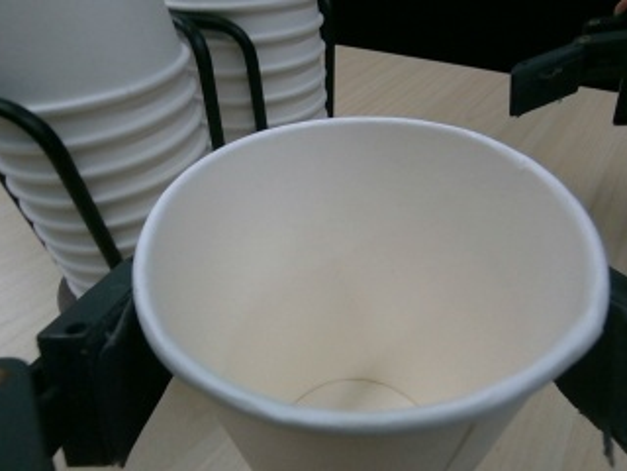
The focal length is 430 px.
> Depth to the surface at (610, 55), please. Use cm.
~20.4 centimetres.
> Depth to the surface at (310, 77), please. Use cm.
~23.4 centimetres.
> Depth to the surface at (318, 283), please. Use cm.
~12.7 centimetres.
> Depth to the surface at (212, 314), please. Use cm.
~9.5 centimetres.
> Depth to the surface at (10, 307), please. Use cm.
~24.0 centimetres.
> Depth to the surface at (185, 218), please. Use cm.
~8.5 centimetres.
